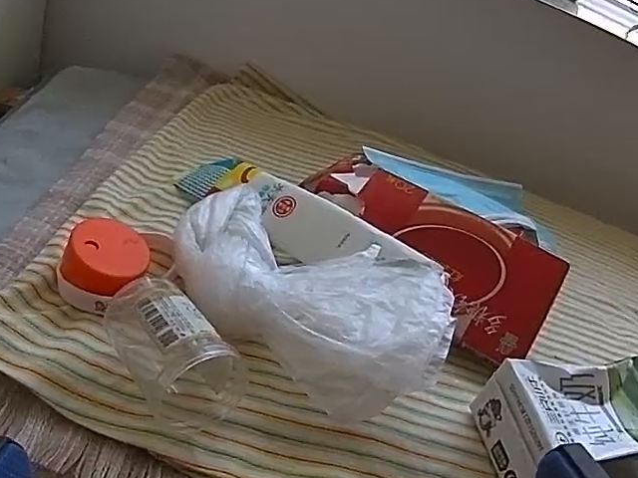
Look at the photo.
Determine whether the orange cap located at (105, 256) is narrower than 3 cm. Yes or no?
No
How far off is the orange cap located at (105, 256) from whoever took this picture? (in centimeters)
30.4 cm
